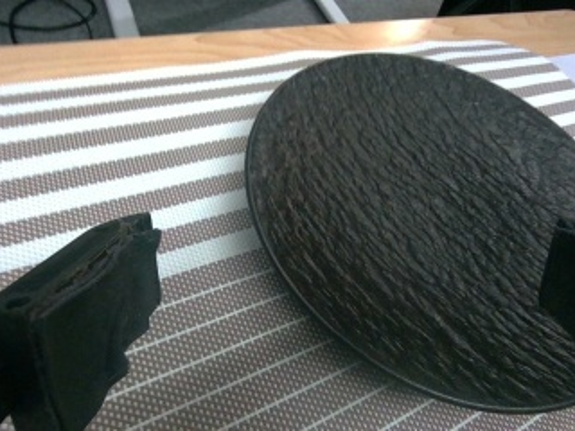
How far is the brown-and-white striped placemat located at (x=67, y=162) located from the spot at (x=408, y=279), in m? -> 0.166
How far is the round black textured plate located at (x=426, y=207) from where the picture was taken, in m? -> 0.197
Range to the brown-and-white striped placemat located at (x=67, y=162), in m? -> 0.187
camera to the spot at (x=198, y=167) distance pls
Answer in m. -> 0.198
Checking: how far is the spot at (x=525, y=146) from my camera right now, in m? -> 0.229
